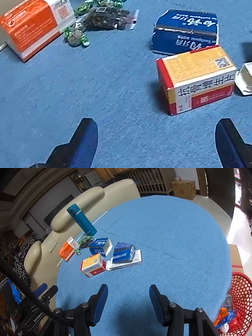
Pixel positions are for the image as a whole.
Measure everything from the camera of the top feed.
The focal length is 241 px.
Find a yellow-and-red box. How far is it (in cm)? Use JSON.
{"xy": [196, 76], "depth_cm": 25.6}
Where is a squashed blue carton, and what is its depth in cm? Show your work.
Location: (186, 31)
Edge pixels: (153, 32), (218, 32)
Size in the image = 218 - 153 = 65 px
Actual size ≈ 9.2 cm
Distance from the camera = focal length * actual size / size in the image = 241 * 9.2 / 65 = 34.1 cm
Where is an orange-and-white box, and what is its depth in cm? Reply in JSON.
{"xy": [36, 24], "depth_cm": 37.6}
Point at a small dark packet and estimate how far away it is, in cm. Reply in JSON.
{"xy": [108, 20], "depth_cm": 42.2}
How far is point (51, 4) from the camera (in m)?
0.39
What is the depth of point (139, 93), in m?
0.31
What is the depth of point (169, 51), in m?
0.35
